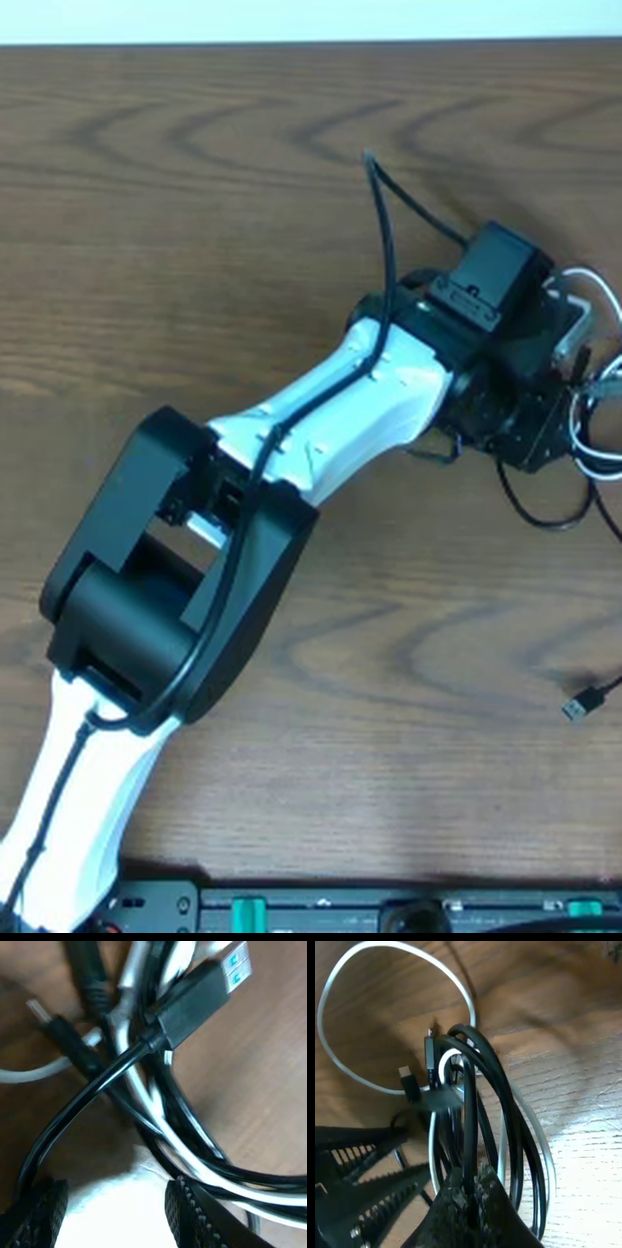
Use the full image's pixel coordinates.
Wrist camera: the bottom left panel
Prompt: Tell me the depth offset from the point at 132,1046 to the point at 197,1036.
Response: roughly 0.033 m

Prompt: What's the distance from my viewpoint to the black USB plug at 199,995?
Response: roughly 0.087 m

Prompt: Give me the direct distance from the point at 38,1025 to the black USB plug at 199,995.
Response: roughly 0.051 m

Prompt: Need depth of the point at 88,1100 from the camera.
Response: roughly 0.084 m

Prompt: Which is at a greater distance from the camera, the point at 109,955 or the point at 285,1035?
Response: the point at 285,1035

